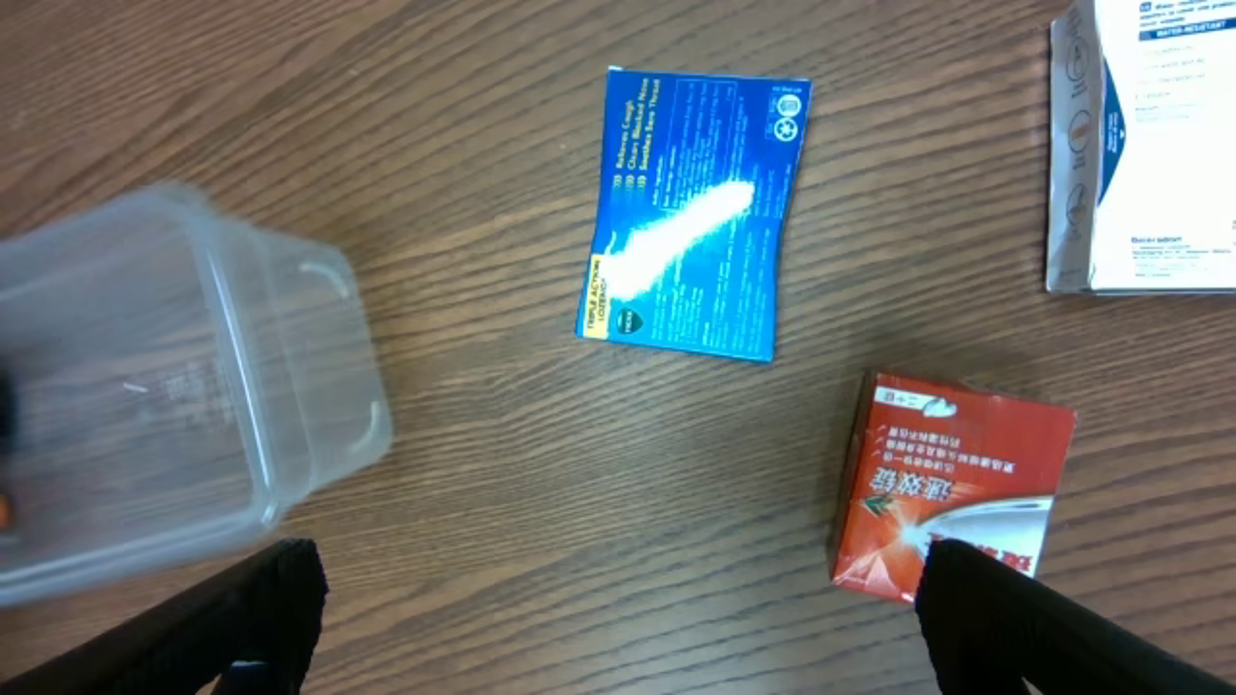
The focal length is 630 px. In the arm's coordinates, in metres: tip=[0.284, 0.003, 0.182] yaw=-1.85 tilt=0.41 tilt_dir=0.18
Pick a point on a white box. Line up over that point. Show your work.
White box: at (1144, 55)
Where the gripper would land: (694, 397)
Gap right in the image: about 0.153 m
Gap up in the image: about 0.128 m
Image right, in the arm's axes = (cos(yaw), sin(yaw)) = (cos(-1.85), sin(-1.85)) = (-0.276, -0.961)
Image up, in the arm's axes = (-sin(yaw), cos(yaw)) = (0.961, -0.276)
Move = gap right * image right + gap up * image up = 0.153 * (-0.276, -0.961) + 0.128 * (0.961, -0.276) = (0.081, -0.182) m
New position = tip + move = (0.284, 0.003) + (0.081, -0.182) = (0.365, -0.179) m
Length of the move = sqrt(0.081^2 + (-0.182)^2) = 0.199 m
Already lined up (within 0.02 m)? 0.199 >= 0.02, so no
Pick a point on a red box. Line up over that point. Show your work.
Red box: at (955, 464)
Where the gripper would land: (694, 397)
Gap right in the image: about 0.100 m
Gap up in the image: about -0.017 m
Image right, in the arm's axes = (cos(yaw), sin(yaw)) = (cos(-1.85), sin(-1.85)) = (-0.276, -0.961)
Image up, in the arm's axes = (-sin(yaw), cos(yaw)) = (0.961, -0.276)
Move = gap right * image right + gap up * image up = 0.100 * (-0.276, -0.961) + (-0.017) * (0.961, -0.276) = (-0.044, -0.091) m
New position = tip + move = (0.284, 0.003) + (-0.044, -0.091) = (0.240, -0.088) m
Length of the move = sqrt((-0.044)^2 + (-0.091)^2) = 0.101 m
Already lined up (within 0.02 m)? 0.101 >= 0.02, so no
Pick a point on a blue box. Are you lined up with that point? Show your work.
Blue box: at (702, 145)
Where the gripper would land: (694, 397)
Gap right in the image: about 0.003 m
Gap up in the image: about 0.104 m
Image right, in the arm's axes = (cos(yaw), sin(yaw)) = (cos(-1.85), sin(-1.85)) = (-0.276, -0.961)
Image up, in the arm's axes = (-sin(yaw), cos(yaw)) = (0.961, -0.276)
Move = gap right * image right + gap up * image up = 0.003 * (-0.276, -0.961) + 0.104 * (0.961, -0.276) = (0.099, -0.032) m
New position = tip + move = (0.284, 0.003) + (0.099, -0.032) = (0.383, -0.029) m
Length of the move = sqrt(0.099^2 + (-0.032)^2) = 0.104 m
Lined up (within 0.02 m)? 0.104 >= 0.02, so no
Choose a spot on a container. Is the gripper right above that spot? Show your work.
Container: at (196, 398)
Where the gripper would land: (694, 397)
Gap right in the image: about -0.272 m
Gap up in the image: about -0.012 m
Image right, in the arm's axes = (cos(yaw), sin(yaw)) = (cos(-1.85), sin(-1.85)) = (-0.276, -0.961)
Image up, in the arm's axes = (-sin(yaw), cos(yaw)) = (0.961, -0.276)
Move = gap right * image right + gap up * image up = -0.272 * (-0.276, -0.961) + (-0.012) * (0.961, -0.276) = (0.064, 0.265) m
New position = tip + move = (0.284, 0.003) + (0.064, 0.265) = (0.348, 0.268) m
Length of the move = sqrt(0.064^2 + 0.265^2) = 0.273 m
Lined up (within 0.02 m)? 0.273 >= 0.02, so no
